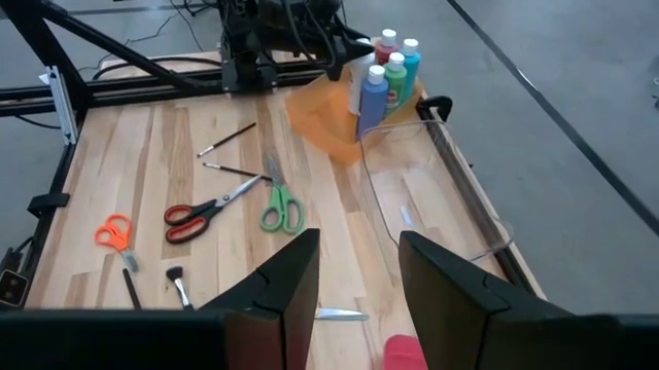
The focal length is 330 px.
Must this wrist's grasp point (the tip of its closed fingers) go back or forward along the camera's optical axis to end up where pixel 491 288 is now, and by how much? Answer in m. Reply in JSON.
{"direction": "back", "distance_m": 0.043}

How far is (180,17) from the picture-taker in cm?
259.0

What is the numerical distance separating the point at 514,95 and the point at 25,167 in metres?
2.478

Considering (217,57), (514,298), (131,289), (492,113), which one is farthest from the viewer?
(492,113)

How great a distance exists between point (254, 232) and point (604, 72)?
9.650 feet

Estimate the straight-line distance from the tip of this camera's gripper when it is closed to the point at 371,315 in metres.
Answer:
0.424

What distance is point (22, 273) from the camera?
500mm

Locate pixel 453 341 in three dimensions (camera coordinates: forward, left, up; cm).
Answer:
(6.9, -2.6, -3.3)

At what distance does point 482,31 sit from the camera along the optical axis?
272.6 cm

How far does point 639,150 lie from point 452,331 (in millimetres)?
2577

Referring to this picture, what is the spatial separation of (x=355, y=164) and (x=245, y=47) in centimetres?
33.3

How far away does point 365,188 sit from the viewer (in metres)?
0.636

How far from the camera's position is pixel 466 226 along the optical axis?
1.939ft

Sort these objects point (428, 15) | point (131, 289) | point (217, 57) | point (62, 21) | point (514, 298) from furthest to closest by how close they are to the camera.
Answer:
point (428, 15) > point (217, 57) > point (62, 21) > point (131, 289) > point (514, 298)

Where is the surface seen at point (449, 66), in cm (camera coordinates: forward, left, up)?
(240.5, -86.0, 86.8)

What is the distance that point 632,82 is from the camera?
7.638 feet

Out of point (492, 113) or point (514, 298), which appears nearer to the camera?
point (514, 298)

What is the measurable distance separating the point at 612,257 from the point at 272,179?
5.487 ft

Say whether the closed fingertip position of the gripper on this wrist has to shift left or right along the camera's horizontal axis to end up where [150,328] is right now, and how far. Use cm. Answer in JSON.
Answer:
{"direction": "left", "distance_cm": 2.9}

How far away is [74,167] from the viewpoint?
2.107ft

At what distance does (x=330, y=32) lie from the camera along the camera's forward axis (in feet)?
1.866

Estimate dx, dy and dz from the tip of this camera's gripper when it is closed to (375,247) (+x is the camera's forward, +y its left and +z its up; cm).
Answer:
(45.1, -6.5, -8.3)

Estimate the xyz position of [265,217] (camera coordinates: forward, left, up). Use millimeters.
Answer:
(586, 114, -54)

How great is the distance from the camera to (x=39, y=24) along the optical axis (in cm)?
60.1

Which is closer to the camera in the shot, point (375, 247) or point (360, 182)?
point (375, 247)

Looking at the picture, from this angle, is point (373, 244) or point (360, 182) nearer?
point (373, 244)

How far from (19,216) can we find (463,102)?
2.201m
